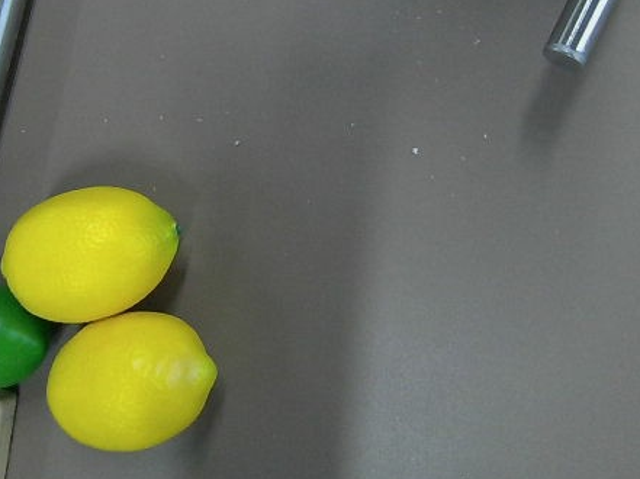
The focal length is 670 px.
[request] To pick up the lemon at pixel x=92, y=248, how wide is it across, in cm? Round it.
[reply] I'd say 8 centimetres.
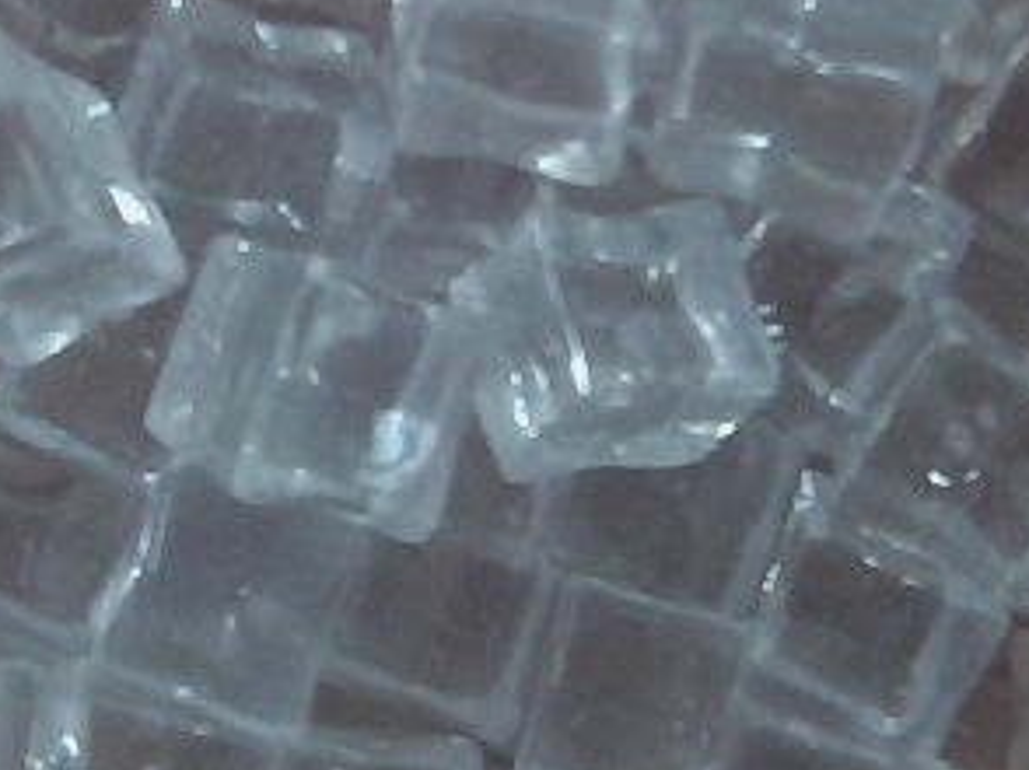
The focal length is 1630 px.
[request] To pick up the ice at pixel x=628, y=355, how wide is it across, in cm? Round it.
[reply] I'd say 3 centimetres.
